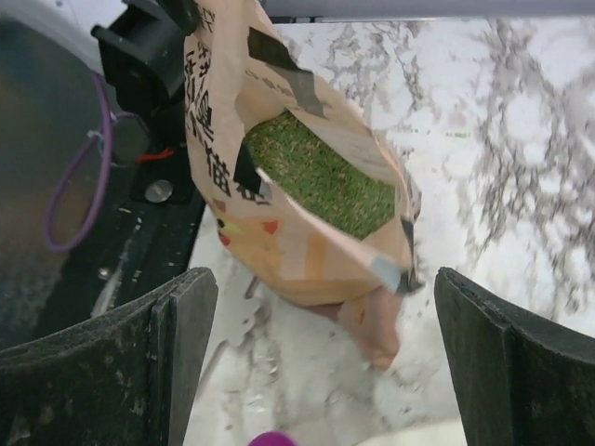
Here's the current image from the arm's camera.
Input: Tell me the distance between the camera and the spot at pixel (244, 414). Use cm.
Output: 32.5 centimeters
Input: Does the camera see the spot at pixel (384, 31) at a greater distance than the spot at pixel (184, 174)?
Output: yes
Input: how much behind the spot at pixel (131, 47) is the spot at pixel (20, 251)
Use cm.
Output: 7.7 centimeters
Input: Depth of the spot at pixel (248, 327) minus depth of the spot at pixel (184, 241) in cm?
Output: -6.1 centimeters
